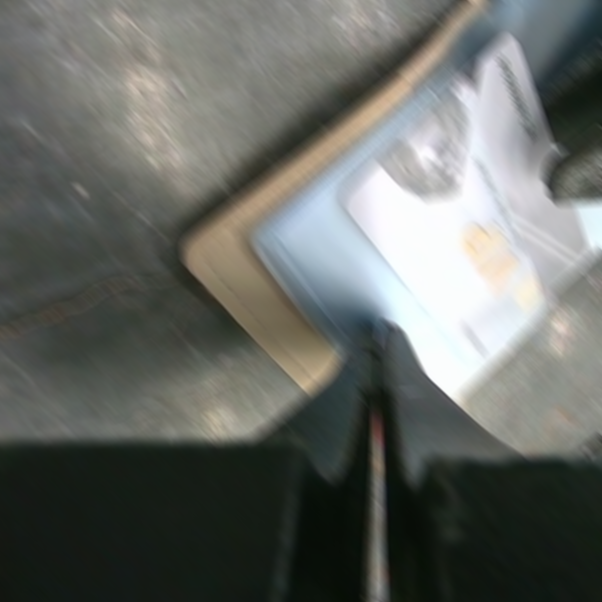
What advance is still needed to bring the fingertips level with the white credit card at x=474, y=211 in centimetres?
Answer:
about 2.7 cm
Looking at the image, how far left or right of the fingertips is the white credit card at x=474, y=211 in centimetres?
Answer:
right 2.5 cm
